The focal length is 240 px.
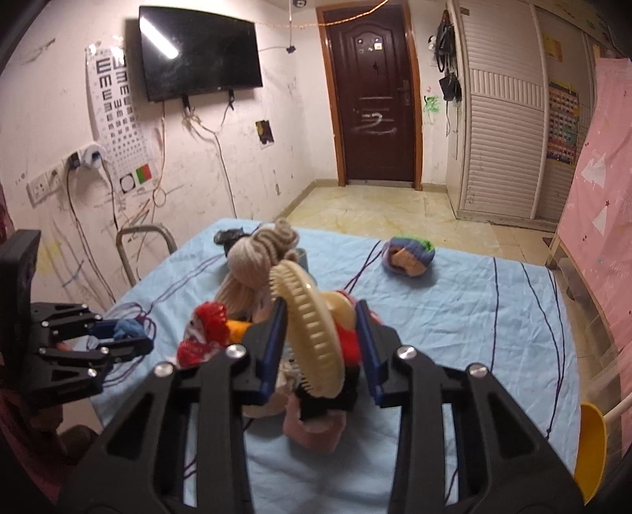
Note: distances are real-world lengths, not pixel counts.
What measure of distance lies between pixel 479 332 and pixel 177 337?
31.0cm

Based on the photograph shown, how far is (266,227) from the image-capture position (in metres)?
0.196

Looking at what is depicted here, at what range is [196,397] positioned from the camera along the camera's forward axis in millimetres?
63

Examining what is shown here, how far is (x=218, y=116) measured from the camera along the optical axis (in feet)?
3.917

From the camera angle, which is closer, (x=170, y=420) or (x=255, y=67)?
(x=170, y=420)

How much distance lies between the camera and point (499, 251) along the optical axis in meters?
1.371

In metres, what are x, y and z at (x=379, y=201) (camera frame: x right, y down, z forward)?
(0.556, -0.455, 2.213)

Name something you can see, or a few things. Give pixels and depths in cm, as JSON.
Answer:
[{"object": "round yellow bristled disc", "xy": [312, 336], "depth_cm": 10.2}]

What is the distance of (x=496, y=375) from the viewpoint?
14.6 cm

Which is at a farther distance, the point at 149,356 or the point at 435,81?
the point at 435,81

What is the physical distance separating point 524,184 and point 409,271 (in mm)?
1980

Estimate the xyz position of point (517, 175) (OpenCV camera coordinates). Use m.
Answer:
(1.549, -0.578, 1.374)

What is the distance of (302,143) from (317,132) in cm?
21.4

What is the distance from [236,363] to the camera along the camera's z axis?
7.1 cm

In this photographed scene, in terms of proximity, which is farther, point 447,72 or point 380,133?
point 380,133

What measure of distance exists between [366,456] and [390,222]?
1852 millimetres

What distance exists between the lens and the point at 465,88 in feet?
3.898

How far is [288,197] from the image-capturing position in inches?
85.62
